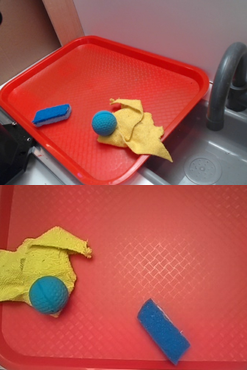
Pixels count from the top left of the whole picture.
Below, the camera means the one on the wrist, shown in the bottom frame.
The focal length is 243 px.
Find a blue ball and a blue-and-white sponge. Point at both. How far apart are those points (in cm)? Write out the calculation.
Blue ball: pixel (48, 294), depth: about 24.0 cm
Blue-and-white sponge: pixel (162, 330), depth: about 26.3 cm
Gap across the image: about 12.2 cm
Depth gap = 26.3 - 24.0 = 2.3 cm
Straight-line distance = sqrt(gap across the image^2 + depth gap^2) = sqrt(12.2^2 + 2.3^2) = 12.4 cm
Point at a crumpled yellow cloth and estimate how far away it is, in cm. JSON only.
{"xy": [24, 267], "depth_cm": 27.1}
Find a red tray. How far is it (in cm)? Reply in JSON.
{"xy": [245, 211], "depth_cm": 29.1}
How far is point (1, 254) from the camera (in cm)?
27.9
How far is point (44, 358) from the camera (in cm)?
27.9
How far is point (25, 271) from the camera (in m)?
0.270
